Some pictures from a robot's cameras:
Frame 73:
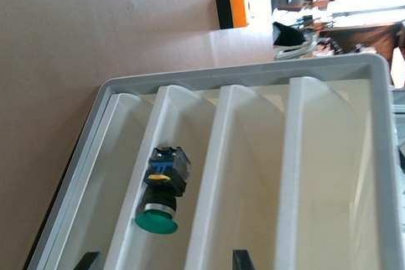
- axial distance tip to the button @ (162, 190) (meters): 0.132
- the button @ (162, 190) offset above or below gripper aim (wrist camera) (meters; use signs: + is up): +0.007
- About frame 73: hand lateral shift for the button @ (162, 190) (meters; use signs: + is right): -0.014
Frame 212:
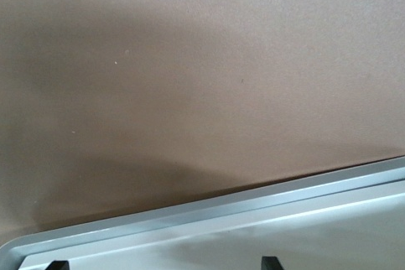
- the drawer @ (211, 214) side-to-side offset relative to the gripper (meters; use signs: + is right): +0.024
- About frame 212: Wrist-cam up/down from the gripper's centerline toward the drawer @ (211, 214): up
